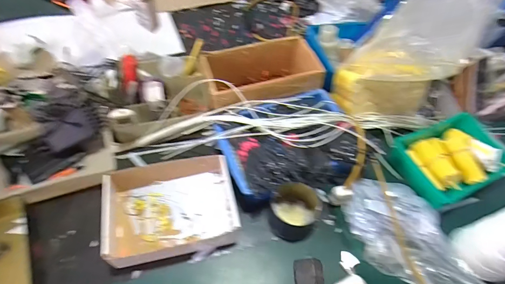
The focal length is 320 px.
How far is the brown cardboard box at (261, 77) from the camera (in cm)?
82.0
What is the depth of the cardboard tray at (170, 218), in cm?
64.2
